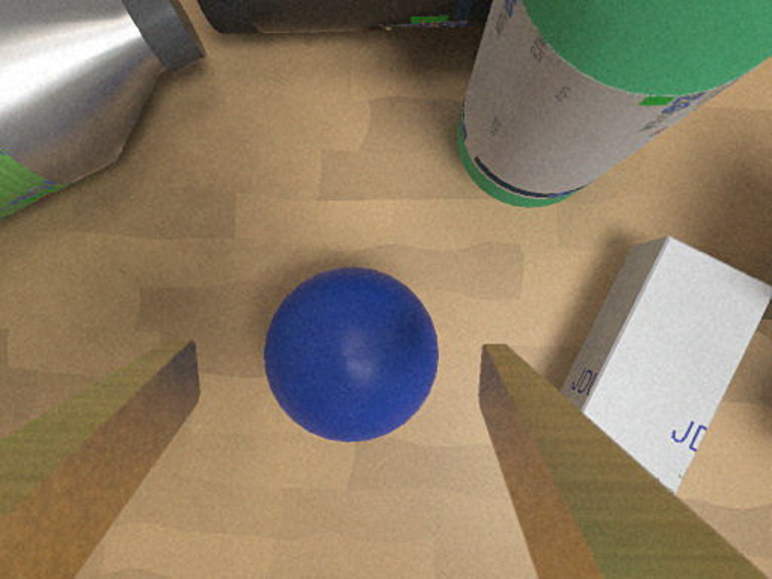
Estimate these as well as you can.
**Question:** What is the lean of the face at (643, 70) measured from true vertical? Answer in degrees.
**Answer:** 0°.

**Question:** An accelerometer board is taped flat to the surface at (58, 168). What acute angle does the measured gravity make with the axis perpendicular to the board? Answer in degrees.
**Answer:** 85°.

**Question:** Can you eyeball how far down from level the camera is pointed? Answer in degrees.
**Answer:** 87°.

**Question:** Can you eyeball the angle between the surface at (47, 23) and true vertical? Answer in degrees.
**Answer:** 59°.

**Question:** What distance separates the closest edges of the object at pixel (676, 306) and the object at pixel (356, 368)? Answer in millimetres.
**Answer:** 47 mm.

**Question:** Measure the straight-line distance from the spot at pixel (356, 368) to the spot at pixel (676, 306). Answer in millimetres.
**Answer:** 108 mm.

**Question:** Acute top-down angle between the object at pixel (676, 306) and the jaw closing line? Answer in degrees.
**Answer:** 63°.

